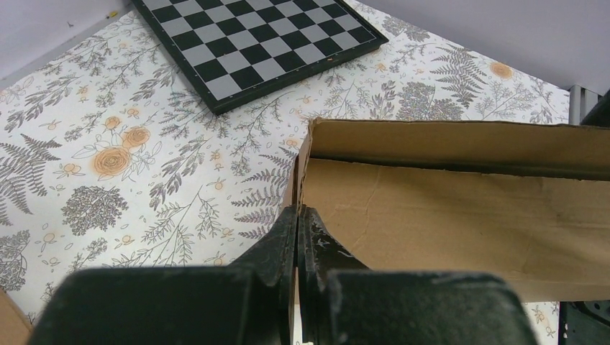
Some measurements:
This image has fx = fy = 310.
Q: Okay, pixel (375, 96) versus pixel (99, 202): which one's closer to the camera?
A) pixel (99, 202)
B) pixel (375, 96)
A: A)
Q: Please report the distance between the lens and pixel (318, 172).
A) 10.4 cm
B) 19.2 cm
A: B)
Q: Compute the depth of pixel (436, 20) in camera coordinates.
A) 56.8 cm
B) 16.2 cm
C) 30.4 cm
D) 106.3 cm
A: A)
